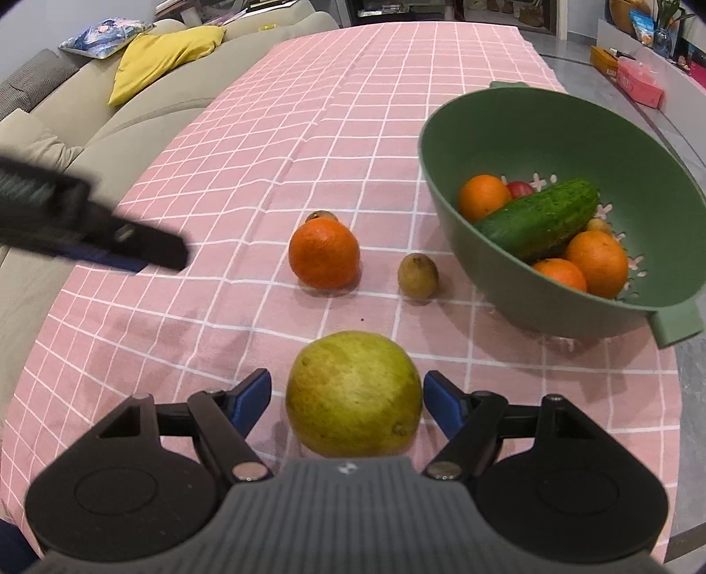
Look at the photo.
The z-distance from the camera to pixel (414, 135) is 31.0 centimeters.
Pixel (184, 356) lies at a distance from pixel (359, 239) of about 15.8 centimeters.
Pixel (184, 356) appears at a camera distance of 22.2 centimeters.
